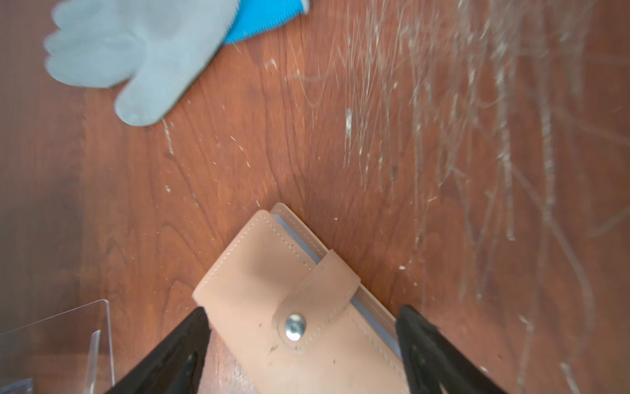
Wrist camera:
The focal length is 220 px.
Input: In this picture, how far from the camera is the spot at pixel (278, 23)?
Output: 14.5 cm
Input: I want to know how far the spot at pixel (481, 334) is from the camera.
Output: 10.8 cm
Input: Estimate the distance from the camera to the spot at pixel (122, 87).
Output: 19.3 cm
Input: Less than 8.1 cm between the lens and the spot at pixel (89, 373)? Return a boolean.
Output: False
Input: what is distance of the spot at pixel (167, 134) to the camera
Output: 17.5 cm
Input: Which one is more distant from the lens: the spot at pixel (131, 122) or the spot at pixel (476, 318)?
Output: The spot at pixel (131, 122)
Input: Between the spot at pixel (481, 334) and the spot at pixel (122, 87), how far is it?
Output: 30.0 cm
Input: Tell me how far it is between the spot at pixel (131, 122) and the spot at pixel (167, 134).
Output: 3.2 cm
